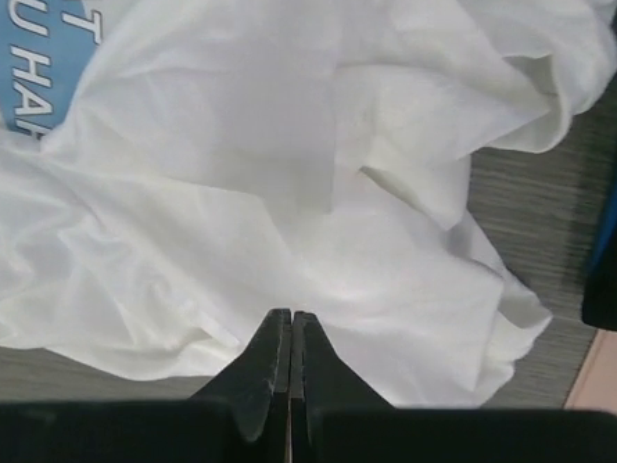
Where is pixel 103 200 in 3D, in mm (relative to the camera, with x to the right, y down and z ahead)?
(-66, -10, 174)

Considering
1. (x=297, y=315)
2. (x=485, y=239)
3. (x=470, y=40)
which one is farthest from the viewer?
(x=485, y=239)

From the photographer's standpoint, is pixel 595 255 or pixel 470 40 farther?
pixel 595 255

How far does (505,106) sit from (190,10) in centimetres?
9.4

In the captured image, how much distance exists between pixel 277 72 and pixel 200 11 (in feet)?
0.084

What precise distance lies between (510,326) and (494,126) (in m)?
0.079

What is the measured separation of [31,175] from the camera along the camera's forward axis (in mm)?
178

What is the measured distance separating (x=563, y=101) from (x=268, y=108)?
0.092m

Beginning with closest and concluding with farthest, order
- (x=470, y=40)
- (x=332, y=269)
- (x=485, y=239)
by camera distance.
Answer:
(x=470, y=40) → (x=332, y=269) → (x=485, y=239)

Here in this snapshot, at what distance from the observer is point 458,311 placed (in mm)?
191

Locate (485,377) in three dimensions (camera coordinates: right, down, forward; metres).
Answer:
(0.071, 0.058, 0.213)

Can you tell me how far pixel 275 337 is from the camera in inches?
4.66

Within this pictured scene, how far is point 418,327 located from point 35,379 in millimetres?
156

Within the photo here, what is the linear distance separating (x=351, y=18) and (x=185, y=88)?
0.051 m

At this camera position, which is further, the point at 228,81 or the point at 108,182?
the point at 108,182

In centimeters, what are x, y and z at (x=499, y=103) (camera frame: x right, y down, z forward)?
(5.7, -3.8, 16.4)

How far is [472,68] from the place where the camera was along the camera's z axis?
16.6cm

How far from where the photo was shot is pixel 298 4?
0.496 feet

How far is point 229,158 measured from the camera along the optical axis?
0.514 feet

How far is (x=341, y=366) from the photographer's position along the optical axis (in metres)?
0.100

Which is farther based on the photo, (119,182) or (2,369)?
(2,369)

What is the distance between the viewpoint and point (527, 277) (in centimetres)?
21.5

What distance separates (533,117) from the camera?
16.9 cm
